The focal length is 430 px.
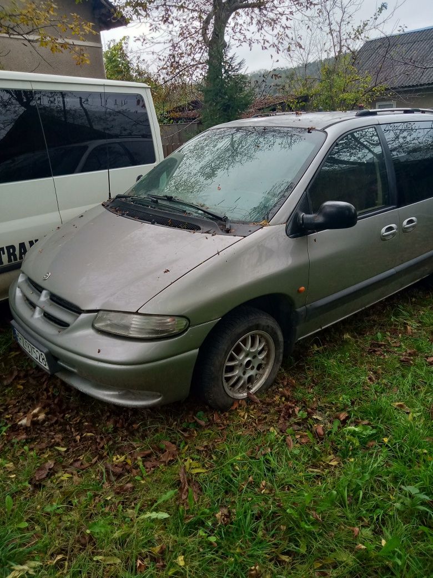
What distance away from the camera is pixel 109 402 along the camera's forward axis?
2.36 metres

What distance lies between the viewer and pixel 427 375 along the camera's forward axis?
10.4 feet

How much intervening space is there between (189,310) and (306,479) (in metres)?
1.11

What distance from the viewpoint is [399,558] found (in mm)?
1877

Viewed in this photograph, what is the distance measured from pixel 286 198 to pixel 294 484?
1.72 meters

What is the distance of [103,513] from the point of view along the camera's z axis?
215cm

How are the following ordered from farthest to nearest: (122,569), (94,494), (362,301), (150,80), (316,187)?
(150,80) > (362,301) > (316,187) > (94,494) > (122,569)

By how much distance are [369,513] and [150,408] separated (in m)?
1.46

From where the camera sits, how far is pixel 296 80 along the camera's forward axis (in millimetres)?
10859

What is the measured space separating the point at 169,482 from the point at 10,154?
9.48ft

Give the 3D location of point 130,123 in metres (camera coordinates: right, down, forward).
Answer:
(-0.93, -1.79, 4.62)

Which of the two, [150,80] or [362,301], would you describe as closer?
[362,301]

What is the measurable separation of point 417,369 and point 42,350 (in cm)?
268

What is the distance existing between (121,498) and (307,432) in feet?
3.79

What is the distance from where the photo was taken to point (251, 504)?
2.15 meters

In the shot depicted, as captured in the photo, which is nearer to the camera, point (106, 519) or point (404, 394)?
point (106, 519)

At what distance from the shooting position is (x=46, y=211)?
388 centimetres

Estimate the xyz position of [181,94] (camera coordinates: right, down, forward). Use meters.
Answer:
(-0.91, -5.10, 11.23)

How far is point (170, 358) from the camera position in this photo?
2336 mm

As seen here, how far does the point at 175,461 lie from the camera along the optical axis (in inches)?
97.7

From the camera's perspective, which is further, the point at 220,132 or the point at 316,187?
the point at 220,132

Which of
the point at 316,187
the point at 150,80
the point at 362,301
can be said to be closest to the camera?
the point at 316,187

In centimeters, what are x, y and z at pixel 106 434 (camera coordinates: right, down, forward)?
(-68, 91, 267)
